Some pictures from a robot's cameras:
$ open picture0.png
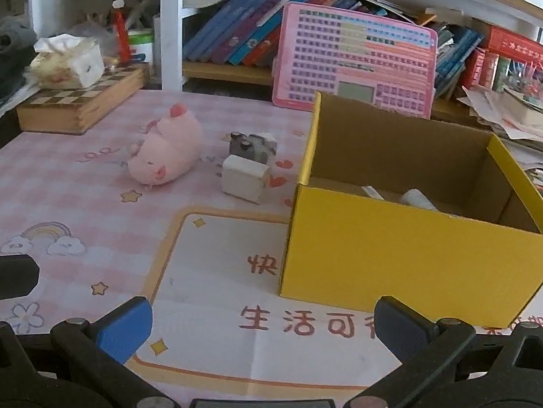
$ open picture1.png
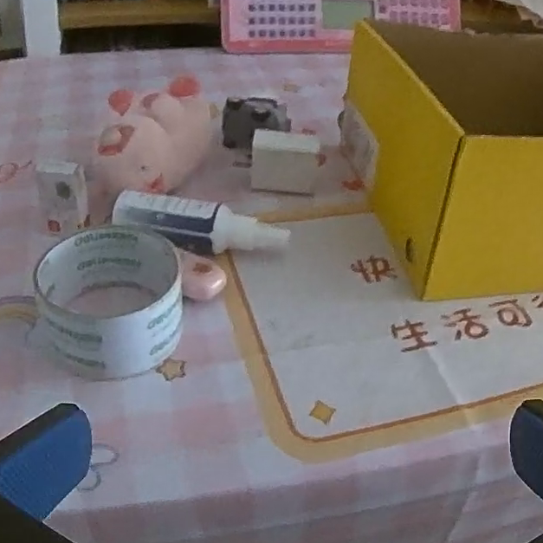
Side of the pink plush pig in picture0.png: left.
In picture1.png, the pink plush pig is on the left.
